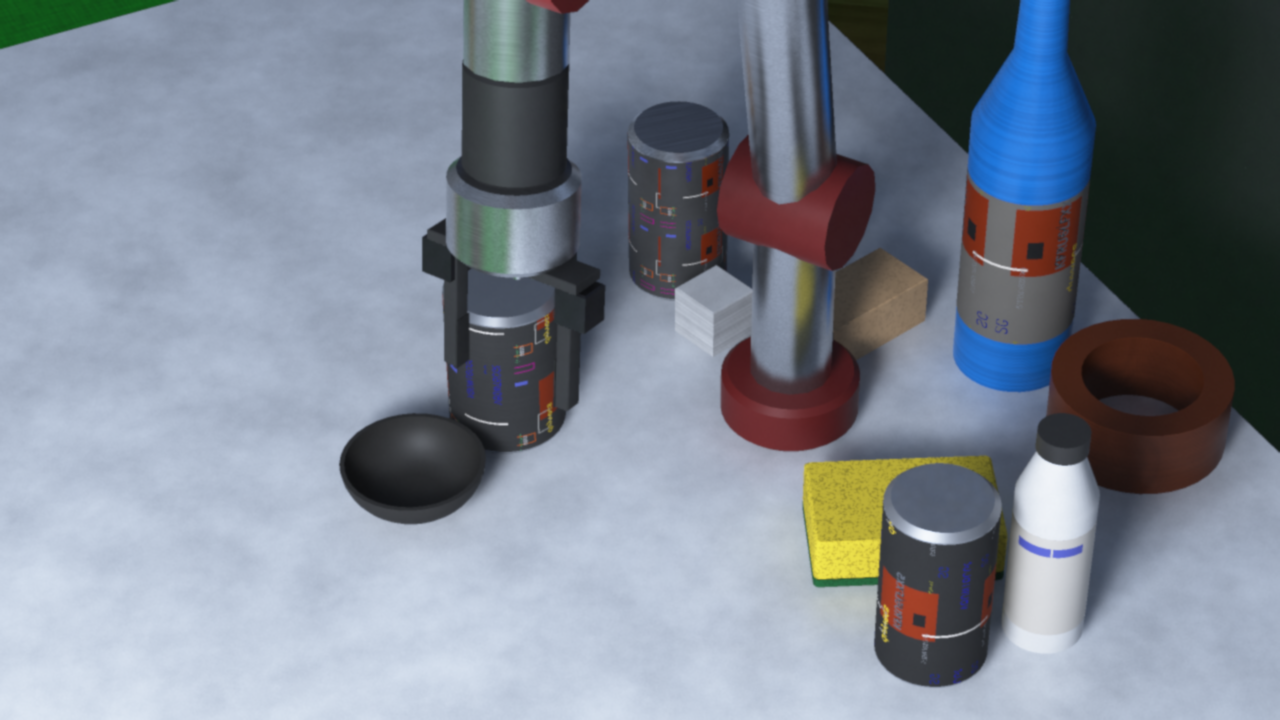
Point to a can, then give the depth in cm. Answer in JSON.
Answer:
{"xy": [507, 365], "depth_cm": 183.3}

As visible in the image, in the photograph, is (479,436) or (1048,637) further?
(479,436)

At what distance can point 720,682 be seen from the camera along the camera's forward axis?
1.731 metres

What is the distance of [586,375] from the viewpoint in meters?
1.943

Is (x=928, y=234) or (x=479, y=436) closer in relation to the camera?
(x=479, y=436)

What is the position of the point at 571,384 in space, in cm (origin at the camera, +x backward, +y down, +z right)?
(-151.1, 1.2, -3.5)

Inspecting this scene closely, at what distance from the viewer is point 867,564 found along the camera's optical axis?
1.779 metres

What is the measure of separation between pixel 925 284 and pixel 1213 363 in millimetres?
200

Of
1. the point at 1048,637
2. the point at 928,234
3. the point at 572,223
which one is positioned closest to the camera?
the point at 572,223

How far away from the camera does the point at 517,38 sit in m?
1.408

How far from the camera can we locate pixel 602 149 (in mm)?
2135

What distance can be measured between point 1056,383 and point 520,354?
1.095 feet

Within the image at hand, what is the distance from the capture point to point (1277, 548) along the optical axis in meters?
1.815

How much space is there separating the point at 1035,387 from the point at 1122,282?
0.542 meters

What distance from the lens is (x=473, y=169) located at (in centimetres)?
145.4

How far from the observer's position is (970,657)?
67.49 inches

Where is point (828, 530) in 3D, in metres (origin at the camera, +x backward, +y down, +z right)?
(-1.776, 0.101, 0.112)

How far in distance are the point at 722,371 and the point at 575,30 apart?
450 millimetres
